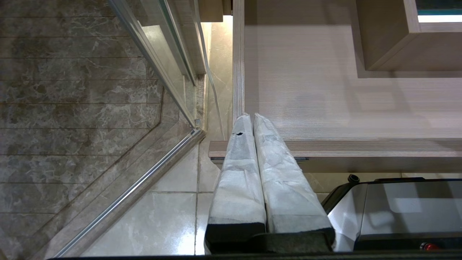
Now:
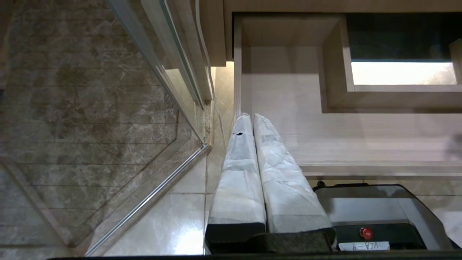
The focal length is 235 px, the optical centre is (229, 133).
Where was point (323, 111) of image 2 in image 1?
[359, 75]
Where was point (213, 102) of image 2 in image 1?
[207, 77]
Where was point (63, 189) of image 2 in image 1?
[13, 188]
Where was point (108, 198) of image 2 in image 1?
[71, 199]
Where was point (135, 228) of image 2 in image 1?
[105, 237]
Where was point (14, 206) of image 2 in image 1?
out of view
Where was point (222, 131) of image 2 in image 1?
[219, 114]
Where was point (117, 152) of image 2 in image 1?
[85, 139]
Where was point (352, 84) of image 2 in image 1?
[417, 22]
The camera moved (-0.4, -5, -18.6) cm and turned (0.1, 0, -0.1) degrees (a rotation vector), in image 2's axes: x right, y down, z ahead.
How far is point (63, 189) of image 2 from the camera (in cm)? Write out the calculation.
In image 1: (13, 188)
Lens distortion: small
With the camera's turn undone = (13, 188) rotated by (-0.1, 0, 0.1) degrees = (13, 188)
Disparity in x = 13 − 63 = -50 px
Pixels from centre = 13 − 229 = -216 px
Depth = (focal length × move right − pixels from centre × move ahead) / disparity = (235 × (-0.4) − (-216) × (-18.6)) / (-50) = (-94 − 4017.6) / (-50) = -4111.6 / (-50) = 82.2 cm
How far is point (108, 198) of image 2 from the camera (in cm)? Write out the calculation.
In image 1: (71, 199)
Lens distortion: small
With the camera's turn undone = (71, 199) rotated by (-0.1, 0, 0.1) degrees = (71, 199)
Disparity in x = 71 − 108 = -37 px
Pixels from centre = 71 − 229 = -158 px
Depth = (focal length × move right − pixels from centre × move ahead) / disparity = (235 × (-0.4) − (-158) × (-18.6)) / (-37) = (-94 − 2938.8) / (-37) = -3032.8 / (-37) = 82.0 cm
